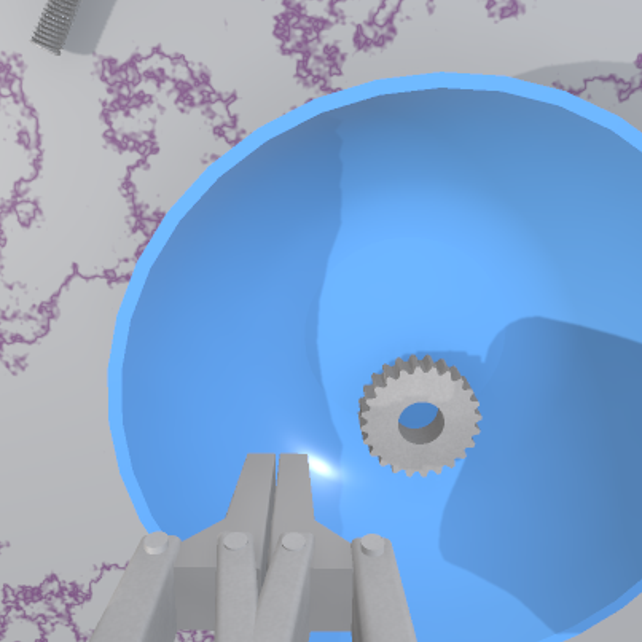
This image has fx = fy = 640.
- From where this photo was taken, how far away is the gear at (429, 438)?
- 186 mm
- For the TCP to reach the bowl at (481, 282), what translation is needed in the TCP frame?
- Right: 57 mm, then up: 39 mm, then forward: 38 mm
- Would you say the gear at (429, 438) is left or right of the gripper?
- Right
